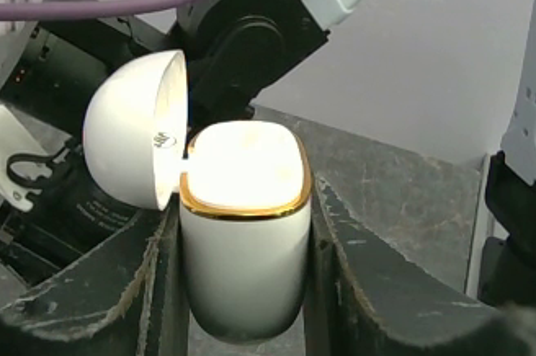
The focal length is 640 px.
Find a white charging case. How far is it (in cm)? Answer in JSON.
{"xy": [242, 182], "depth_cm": 10.9}
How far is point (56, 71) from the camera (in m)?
0.318
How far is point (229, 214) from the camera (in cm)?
10.0
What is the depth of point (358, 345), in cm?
6.7
